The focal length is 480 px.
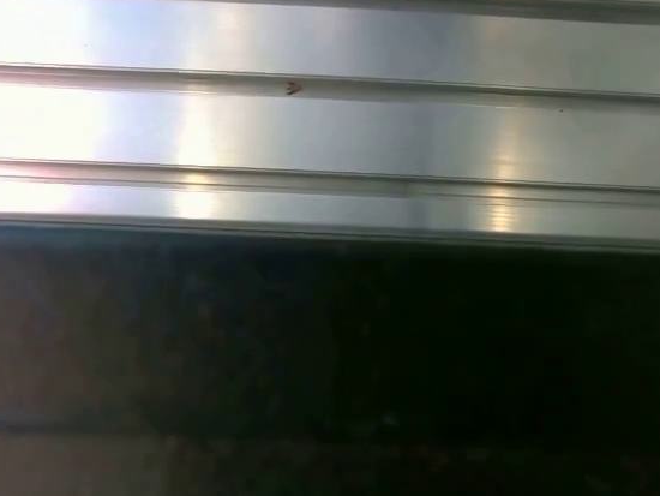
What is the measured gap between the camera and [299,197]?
199mm

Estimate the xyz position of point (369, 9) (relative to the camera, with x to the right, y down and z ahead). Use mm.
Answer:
(16, -101, 200)

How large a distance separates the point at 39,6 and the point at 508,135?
204mm

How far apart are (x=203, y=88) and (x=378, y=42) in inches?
3.00

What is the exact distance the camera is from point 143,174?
0.649ft

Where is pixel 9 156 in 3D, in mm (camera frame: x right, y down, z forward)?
(-133, -38, 195)

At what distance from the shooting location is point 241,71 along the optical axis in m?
0.198

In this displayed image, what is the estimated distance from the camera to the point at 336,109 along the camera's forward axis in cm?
20.0

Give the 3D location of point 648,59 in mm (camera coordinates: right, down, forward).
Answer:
(136, -81, 201)

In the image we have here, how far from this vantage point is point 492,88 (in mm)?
201

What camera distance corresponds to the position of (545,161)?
0.200 m

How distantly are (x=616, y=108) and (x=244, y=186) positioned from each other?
0.162m

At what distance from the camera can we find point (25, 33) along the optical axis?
19.5 cm

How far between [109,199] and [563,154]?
7.53 inches

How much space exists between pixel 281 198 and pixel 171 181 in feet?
0.153

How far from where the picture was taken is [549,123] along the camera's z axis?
0.661 ft

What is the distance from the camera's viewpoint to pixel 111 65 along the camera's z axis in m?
0.196
